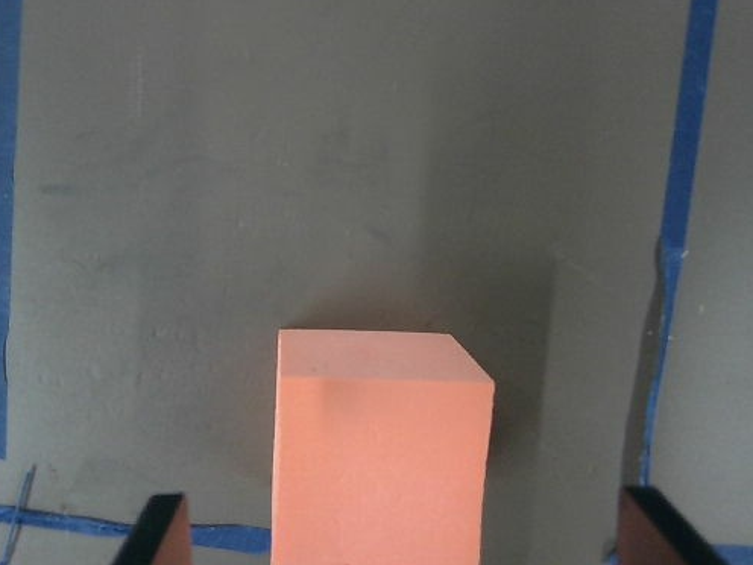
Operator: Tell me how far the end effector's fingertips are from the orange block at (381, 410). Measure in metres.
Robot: 0.04
